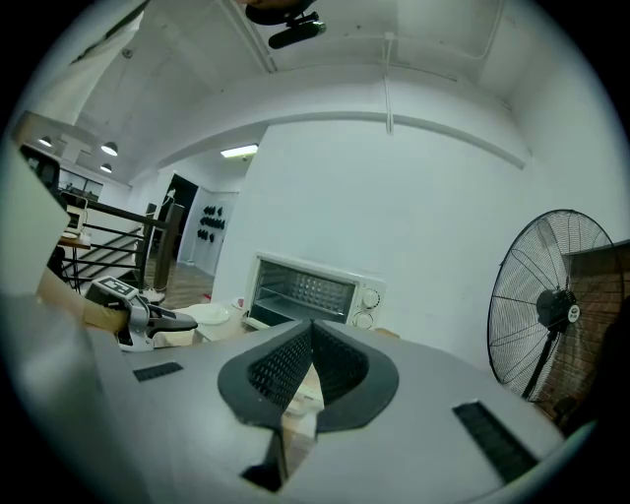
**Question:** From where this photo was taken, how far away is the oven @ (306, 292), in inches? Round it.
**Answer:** Maybe 25 in.

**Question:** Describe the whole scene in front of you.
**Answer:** My gripper points toward a white toaster oven against a plain white wall, with a white dish and another gripper to the left of the oven. A large black fan stands on the right. On the far left, past a dark railing, the room opens into another area with hanging lamps and a doorway.

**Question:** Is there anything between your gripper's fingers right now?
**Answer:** No, my gripper doesn't appear to be holding anything.

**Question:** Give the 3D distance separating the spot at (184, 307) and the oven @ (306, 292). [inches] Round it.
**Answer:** Approximately 77 in.

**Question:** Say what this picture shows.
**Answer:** It's a wide fisheye view past my gripper's dark fingers of a white-walled room with a toaster oven, a white dish, another gripper and a large black fan.

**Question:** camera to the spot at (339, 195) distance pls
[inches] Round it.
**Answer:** Roughly 31 in.

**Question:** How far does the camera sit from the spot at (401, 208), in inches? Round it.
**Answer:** Roughly 27 in.

